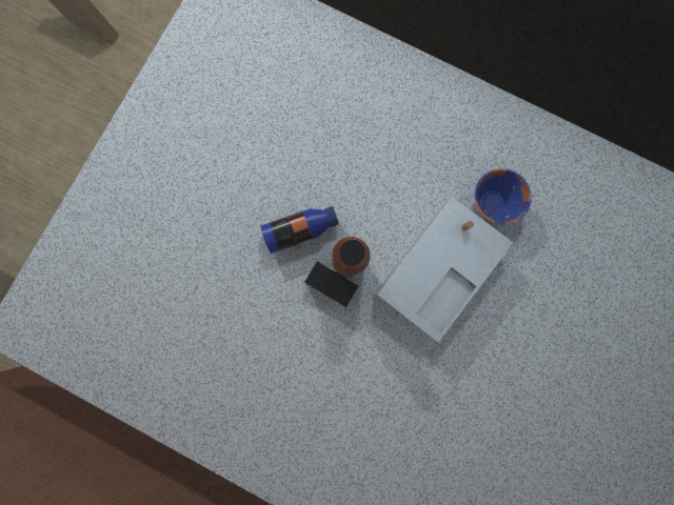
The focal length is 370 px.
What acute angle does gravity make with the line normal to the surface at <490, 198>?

1°

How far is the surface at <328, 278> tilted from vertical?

90°

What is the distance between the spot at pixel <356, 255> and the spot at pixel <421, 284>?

14.5 centimetres

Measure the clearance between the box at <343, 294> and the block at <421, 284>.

2.8 centimetres

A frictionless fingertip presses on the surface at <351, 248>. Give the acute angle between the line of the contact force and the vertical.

0°

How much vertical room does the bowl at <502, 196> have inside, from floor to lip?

4.0 centimetres

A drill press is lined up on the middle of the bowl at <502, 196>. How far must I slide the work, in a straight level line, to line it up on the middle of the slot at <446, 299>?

17.8 centimetres

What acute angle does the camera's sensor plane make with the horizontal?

6°

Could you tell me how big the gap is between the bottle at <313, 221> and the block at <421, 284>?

10.9 centimetres

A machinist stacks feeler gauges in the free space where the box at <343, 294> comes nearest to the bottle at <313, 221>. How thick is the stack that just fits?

3.5 centimetres

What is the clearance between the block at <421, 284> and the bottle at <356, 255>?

3.7 centimetres

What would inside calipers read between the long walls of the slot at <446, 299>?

4.5 centimetres

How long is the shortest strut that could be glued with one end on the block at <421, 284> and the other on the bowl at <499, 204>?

0.6 centimetres

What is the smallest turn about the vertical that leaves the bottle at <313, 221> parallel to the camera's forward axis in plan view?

72°

